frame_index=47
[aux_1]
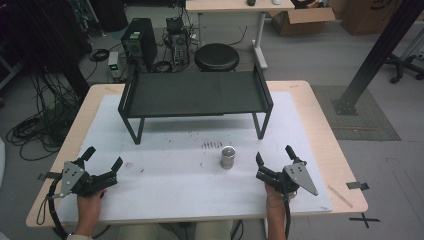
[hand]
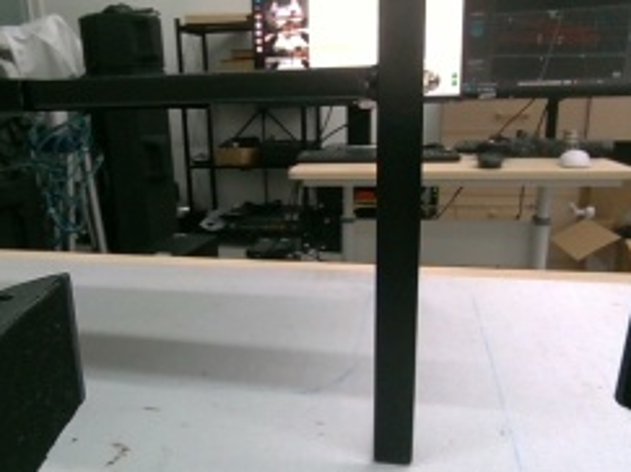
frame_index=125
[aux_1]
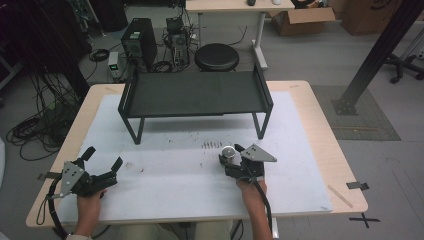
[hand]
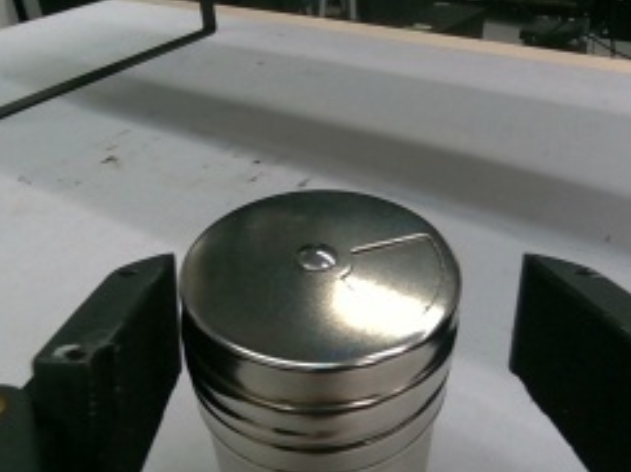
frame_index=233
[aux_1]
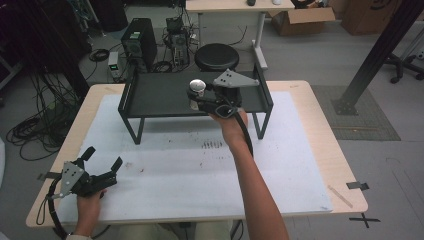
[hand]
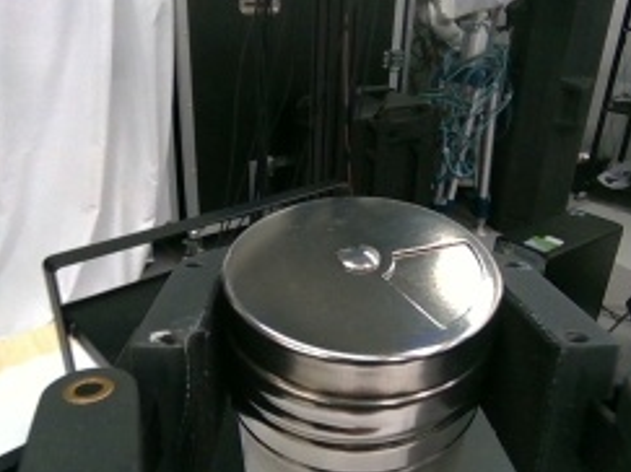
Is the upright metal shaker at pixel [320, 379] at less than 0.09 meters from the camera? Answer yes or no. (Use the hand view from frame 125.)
Yes.

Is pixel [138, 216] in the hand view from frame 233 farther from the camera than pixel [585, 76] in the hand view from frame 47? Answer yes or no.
Yes.

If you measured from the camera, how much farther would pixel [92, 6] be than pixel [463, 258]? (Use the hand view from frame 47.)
1.34 meters.

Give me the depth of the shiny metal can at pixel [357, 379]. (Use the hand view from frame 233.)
0.07 meters.

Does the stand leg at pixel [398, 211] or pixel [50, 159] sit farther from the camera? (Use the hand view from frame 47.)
Pixel [50, 159].

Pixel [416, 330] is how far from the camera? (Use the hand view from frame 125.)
0.06 meters.

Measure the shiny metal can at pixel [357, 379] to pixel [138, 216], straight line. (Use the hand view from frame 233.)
1.89 meters.

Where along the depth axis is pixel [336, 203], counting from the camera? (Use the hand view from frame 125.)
0.08 meters.

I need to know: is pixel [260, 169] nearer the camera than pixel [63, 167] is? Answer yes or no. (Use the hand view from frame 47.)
No.

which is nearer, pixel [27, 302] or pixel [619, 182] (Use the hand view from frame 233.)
Pixel [27, 302].

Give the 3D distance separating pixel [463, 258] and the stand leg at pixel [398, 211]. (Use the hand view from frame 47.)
1.68 meters.

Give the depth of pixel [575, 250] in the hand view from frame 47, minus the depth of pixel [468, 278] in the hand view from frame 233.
2.14 meters.

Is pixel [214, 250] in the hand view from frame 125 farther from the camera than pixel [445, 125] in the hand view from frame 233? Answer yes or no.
No.

